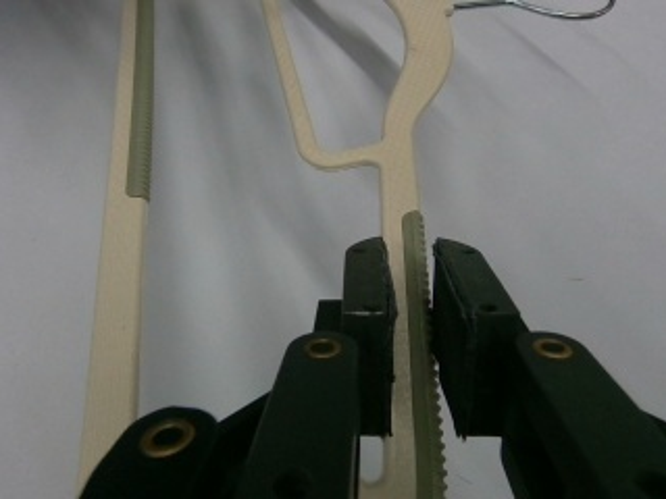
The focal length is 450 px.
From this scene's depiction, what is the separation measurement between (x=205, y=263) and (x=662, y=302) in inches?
7.13

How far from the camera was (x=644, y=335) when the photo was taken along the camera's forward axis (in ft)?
0.54

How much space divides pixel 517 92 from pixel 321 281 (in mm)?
141

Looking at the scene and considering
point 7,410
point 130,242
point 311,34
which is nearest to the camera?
point 130,242

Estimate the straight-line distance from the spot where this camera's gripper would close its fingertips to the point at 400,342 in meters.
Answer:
0.03

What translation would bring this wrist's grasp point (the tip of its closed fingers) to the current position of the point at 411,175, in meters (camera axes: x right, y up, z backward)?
(0.003, 0.026, -0.009)

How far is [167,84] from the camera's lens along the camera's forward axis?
216 mm

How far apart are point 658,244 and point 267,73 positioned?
193mm

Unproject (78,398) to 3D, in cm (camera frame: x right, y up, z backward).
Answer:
(-8.2, -4.8, -15.4)

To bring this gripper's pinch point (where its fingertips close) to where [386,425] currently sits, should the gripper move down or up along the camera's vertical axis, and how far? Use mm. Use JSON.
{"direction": "down", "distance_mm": 24}

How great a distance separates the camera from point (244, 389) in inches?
6.10

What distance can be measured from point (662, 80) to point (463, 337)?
241 millimetres

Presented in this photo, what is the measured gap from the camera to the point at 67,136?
201 mm

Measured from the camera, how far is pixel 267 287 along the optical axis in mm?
172

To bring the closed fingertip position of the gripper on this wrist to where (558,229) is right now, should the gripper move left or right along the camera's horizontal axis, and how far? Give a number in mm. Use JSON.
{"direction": "right", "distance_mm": 78}

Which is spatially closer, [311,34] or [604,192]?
[604,192]

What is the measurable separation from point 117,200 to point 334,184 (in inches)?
3.75

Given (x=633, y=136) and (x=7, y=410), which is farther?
(x=633, y=136)

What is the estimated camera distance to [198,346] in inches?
6.36

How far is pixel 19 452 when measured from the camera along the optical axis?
14.7 centimetres

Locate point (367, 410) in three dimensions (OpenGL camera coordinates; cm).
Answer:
(0.6, -2.7, -7.7)

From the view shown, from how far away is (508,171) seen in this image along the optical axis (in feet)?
0.65

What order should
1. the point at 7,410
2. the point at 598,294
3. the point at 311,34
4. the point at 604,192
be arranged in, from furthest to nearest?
the point at 311,34, the point at 604,192, the point at 598,294, the point at 7,410

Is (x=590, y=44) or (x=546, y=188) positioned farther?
(x=590, y=44)

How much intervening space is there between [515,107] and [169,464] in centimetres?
21.7

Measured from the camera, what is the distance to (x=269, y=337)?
163mm

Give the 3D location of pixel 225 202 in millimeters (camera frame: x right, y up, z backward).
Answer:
(-43, 19, -188)
